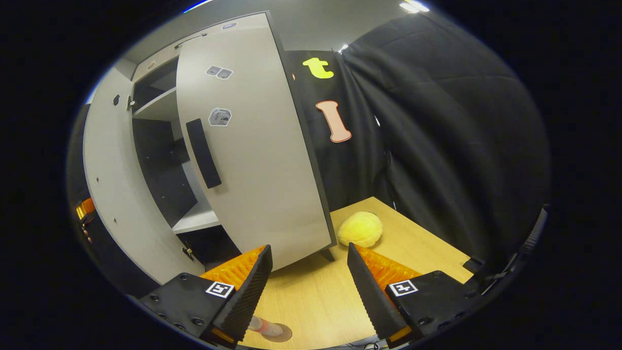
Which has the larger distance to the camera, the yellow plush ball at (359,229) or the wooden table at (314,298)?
the yellow plush ball
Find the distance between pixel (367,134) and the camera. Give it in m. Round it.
1.01 meters
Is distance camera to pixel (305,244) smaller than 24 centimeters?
no
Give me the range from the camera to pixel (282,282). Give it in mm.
455 millimeters
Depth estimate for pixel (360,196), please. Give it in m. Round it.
1.05 meters
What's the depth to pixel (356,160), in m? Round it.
1.03 meters
